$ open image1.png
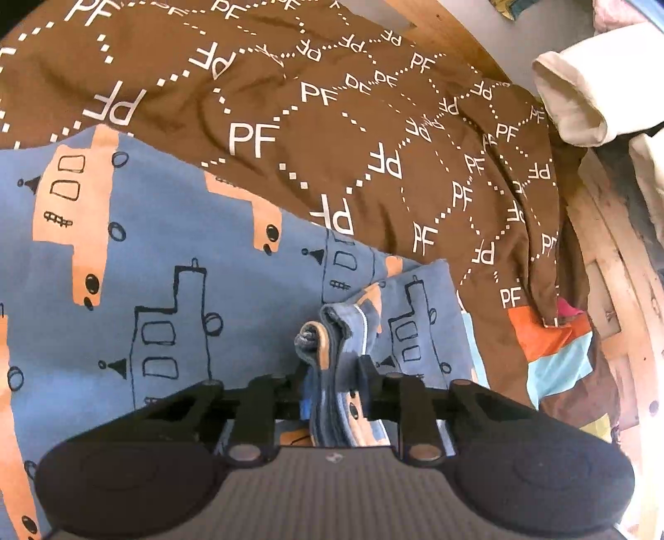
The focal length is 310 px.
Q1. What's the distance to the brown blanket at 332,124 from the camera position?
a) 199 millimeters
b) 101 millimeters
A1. a

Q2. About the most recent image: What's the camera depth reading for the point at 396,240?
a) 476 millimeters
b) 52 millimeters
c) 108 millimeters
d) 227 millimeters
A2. d

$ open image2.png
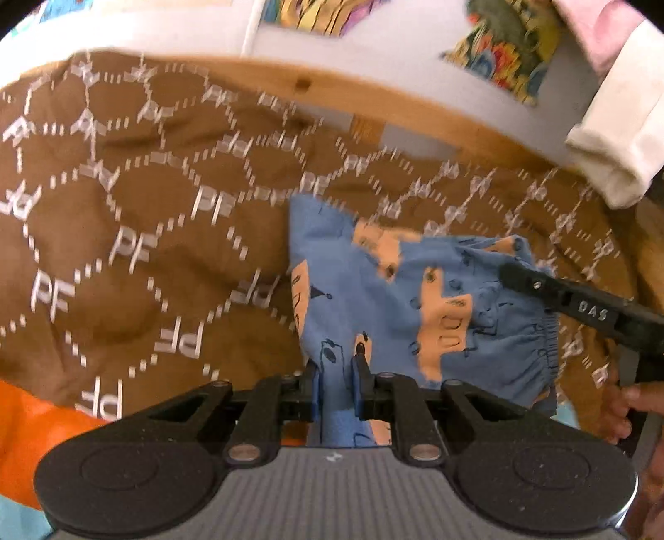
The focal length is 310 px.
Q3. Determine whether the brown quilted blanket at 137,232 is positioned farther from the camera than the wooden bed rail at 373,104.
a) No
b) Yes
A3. a

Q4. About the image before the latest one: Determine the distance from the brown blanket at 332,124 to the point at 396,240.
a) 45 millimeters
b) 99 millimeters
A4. b

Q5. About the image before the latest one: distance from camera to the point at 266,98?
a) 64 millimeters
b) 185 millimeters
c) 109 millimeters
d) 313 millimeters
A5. b

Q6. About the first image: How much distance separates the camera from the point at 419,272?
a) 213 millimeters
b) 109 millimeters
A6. a

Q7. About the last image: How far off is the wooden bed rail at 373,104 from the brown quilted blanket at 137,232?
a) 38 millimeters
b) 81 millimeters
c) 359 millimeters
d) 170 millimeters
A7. c

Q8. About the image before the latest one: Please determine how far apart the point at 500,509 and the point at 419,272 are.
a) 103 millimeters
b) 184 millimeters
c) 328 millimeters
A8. b

